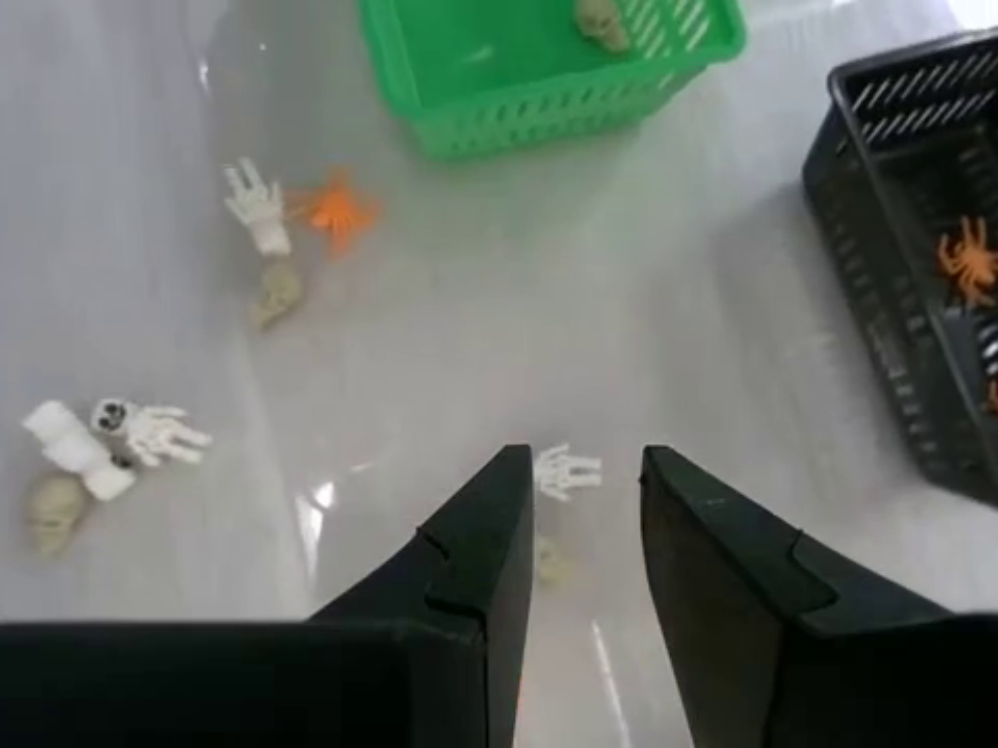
(1) Would shifting the gripper slightly rightward, as seen by the camera, bring it nearer to the orange spider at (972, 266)?
Solution: yes
(2) If this photo were printed and then turned round through a full circle, which side would the orange spider be on, left or right?
Solution: right
